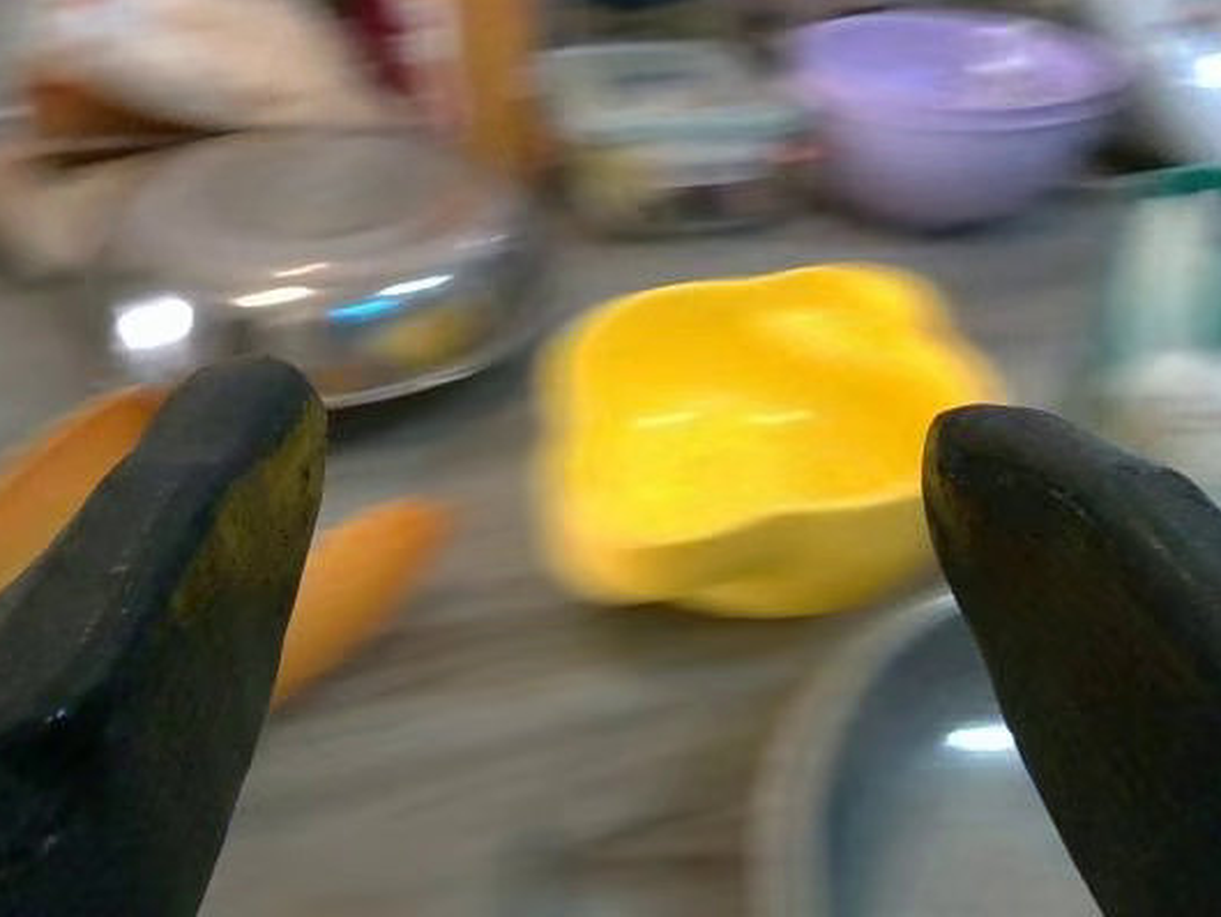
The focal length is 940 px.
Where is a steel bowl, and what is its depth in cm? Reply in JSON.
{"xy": [367, 259], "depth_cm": 30.6}
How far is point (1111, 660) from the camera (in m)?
0.070
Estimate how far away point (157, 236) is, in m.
0.307
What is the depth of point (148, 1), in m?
0.381
